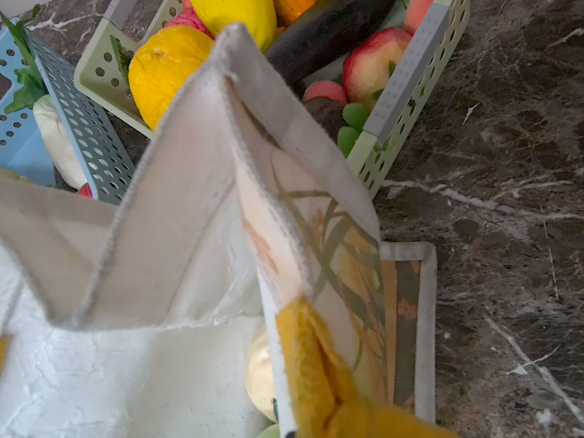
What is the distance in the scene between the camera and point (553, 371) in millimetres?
205

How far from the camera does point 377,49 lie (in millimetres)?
259

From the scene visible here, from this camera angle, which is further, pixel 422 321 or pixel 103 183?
pixel 103 183

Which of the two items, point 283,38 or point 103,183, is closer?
point 283,38

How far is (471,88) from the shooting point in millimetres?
274

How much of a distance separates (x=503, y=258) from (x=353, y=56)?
172 millimetres

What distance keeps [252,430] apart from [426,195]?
0.201 meters

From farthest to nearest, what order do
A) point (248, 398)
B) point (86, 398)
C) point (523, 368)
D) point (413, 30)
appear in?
point (413, 30), point (248, 398), point (523, 368), point (86, 398)

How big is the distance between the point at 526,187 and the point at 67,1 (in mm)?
647

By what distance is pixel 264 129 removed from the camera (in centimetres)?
9.7

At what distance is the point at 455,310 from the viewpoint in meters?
0.238

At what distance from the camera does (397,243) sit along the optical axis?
26.1 cm

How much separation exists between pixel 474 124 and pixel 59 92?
383mm

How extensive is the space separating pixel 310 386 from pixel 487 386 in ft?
0.665

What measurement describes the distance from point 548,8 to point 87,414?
15.18 inches

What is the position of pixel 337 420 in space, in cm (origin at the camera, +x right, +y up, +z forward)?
(0.9, -3.7, 6.9)

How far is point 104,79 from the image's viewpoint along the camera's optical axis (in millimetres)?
368

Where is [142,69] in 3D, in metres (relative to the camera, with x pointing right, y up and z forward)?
(-0.092, 0.087, 0.241)

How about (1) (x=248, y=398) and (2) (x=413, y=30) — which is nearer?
(1) (x=248, y=398)

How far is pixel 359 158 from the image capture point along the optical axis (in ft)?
0.686

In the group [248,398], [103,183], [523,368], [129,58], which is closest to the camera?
[523,368]

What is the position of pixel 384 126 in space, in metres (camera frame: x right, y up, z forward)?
(0.053, 0.049, 0.207)

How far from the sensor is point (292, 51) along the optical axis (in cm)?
27.7
